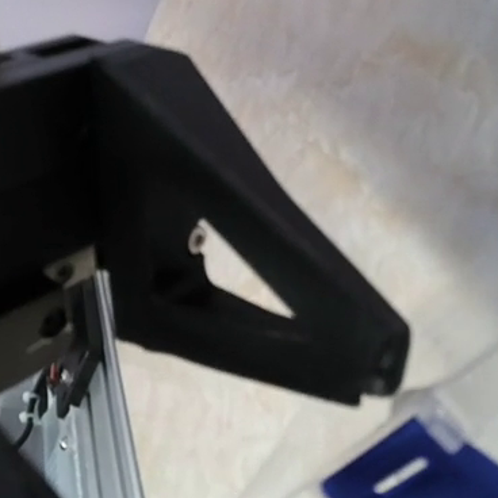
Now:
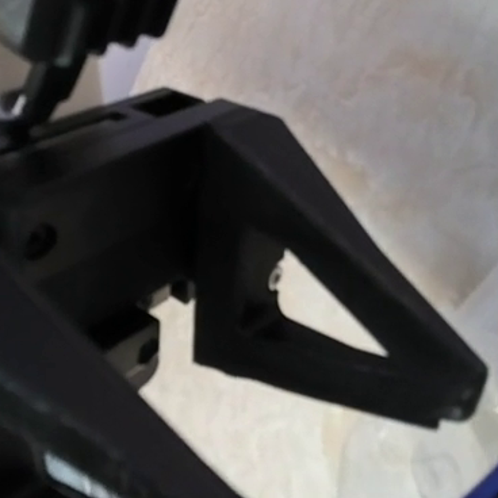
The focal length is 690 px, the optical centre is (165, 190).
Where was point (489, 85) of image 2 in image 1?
[494, 79]
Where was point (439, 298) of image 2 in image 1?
[432, 325]
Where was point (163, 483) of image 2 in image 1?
moved
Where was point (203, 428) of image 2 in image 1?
[190, 440]
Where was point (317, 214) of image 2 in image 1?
moved
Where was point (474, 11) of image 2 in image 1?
out of view
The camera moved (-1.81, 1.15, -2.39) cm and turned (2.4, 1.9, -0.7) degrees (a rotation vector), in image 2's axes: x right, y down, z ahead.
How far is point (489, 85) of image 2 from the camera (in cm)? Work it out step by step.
Same point in image 1: (494, 79)
Lens distortion: too large to triangulate
Estimated depth ≈ 20.8 cm
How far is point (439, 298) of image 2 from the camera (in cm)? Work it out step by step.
Same point in image 1: (432, 325)
Lens distortion: too large to triangulate
Estimated depth ≈ 20.0 cm
